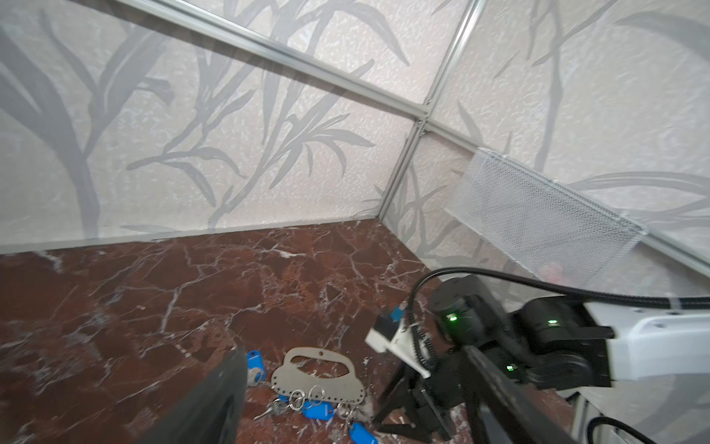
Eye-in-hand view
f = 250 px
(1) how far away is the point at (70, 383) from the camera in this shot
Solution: around 299mm
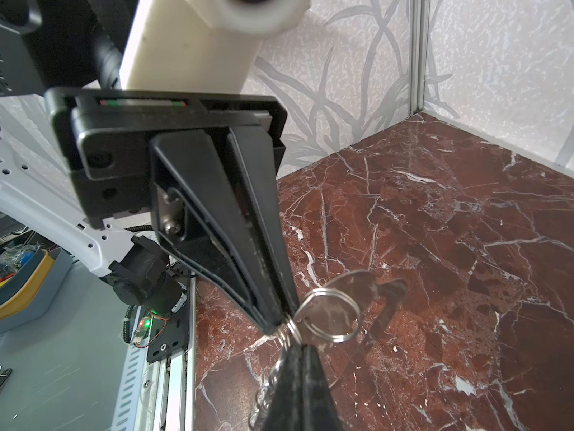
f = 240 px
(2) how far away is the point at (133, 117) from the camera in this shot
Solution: around 92mm
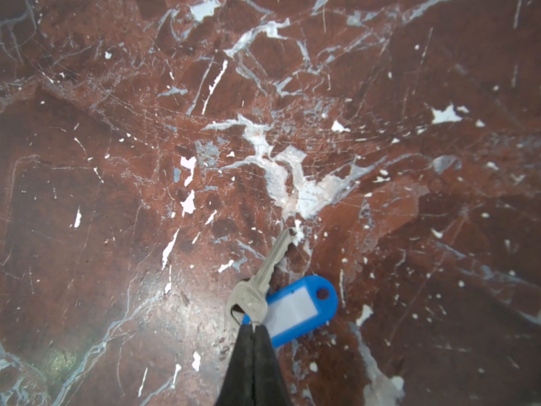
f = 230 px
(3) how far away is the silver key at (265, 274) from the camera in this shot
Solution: around 116mm
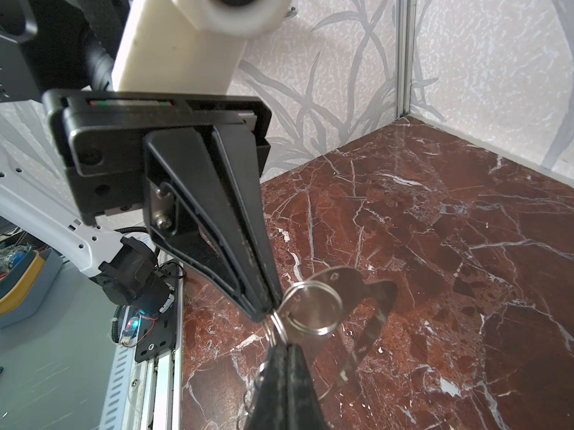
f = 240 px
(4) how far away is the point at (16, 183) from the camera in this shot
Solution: around 302mm
